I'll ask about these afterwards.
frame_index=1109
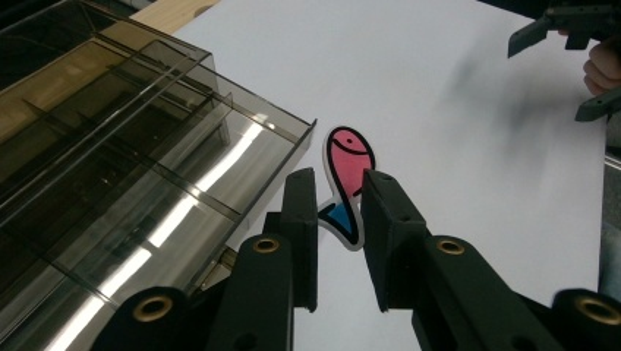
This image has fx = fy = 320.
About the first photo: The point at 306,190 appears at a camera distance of 93 mm.
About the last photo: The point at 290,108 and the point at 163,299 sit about 297 mm from each other.
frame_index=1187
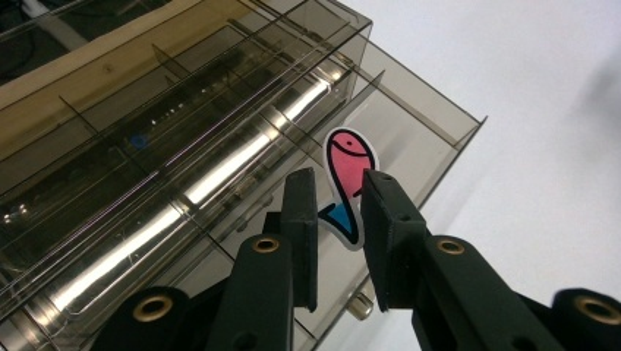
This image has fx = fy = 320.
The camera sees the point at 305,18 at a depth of 215 mm.
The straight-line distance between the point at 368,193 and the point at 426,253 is 28 mm.
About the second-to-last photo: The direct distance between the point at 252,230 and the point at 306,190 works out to 184 mm.
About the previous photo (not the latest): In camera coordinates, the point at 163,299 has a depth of 60 mm.
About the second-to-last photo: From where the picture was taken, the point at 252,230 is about 266 mm away.
